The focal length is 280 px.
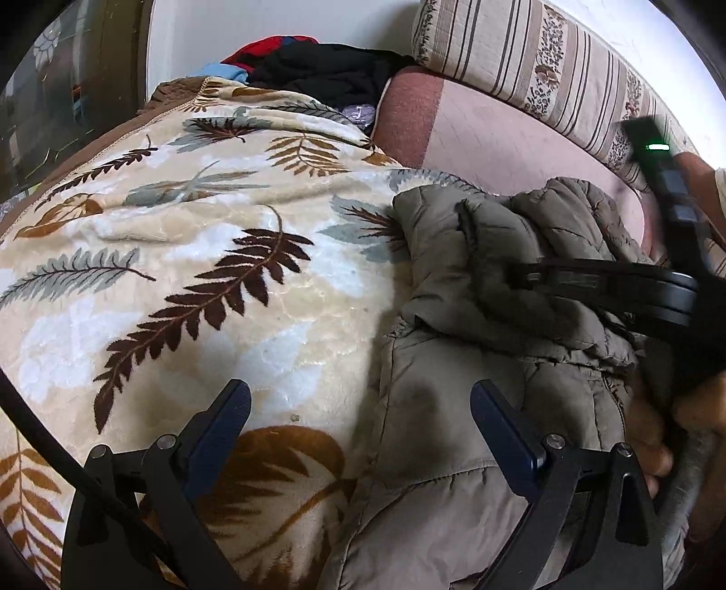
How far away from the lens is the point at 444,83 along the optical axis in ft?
1.316

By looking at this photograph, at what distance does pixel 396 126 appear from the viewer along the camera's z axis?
0.446 m

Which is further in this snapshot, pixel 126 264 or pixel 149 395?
pixel 126 264

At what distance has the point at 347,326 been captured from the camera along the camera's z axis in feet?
0.653

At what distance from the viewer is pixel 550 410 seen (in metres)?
0.156

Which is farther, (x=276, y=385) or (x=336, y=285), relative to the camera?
(x=336, y=285)

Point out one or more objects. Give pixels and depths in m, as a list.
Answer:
- blanket (182, 272): 0.185 m

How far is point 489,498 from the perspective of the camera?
11.0cm

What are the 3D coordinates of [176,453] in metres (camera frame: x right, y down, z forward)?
(-0.055, 0.044, 0.060)

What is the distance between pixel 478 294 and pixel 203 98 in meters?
0.672

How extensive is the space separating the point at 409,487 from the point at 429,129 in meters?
0.521

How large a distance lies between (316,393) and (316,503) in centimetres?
6.8

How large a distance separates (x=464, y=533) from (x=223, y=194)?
32.1 cm

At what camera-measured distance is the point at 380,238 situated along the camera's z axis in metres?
0.275

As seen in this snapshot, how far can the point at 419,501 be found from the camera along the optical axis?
0.105m

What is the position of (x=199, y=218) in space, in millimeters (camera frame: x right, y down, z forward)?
(-139, -73, 204)

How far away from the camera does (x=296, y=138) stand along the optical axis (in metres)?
0.359

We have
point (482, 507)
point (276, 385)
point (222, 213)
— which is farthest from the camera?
point (222, 213)
